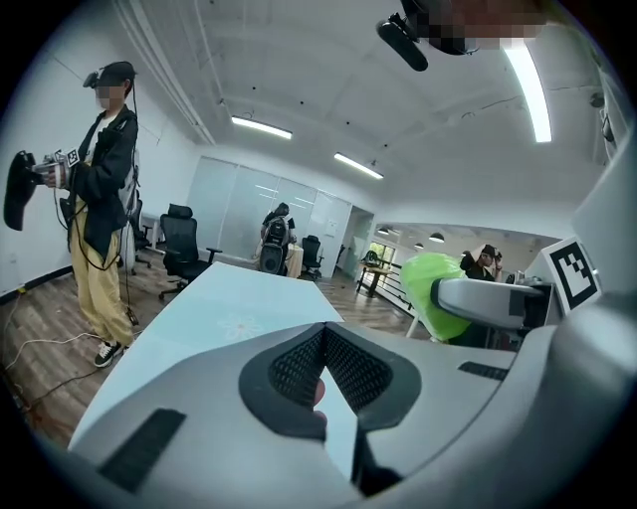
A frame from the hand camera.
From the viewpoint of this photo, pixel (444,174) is 2.65 m away.
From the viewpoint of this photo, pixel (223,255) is 3.33 m away.
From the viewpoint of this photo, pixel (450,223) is 2.50 m away.
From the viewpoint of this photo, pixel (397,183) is 4.05 m away.
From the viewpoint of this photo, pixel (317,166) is 3.78 m away.
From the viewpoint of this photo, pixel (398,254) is 4.73 m away.
